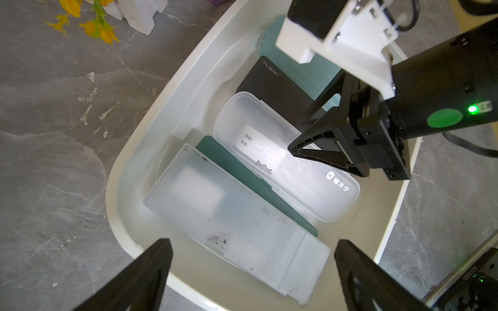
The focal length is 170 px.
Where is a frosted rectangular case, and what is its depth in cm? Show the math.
Position in the image: (229, 223)
Edge pixels: (164, 172), (314, 283)
Apparent span = √((314 - 164)² + (283 - 172)²) = 187 px
True span ≈ 20.8 cm
Distance from the camera = focal length · true span / apparent span = 170 · 20.8 / 187 = 18.9 cm
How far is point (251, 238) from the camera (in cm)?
19.1
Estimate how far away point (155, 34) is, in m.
0.24
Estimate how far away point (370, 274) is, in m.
0.07
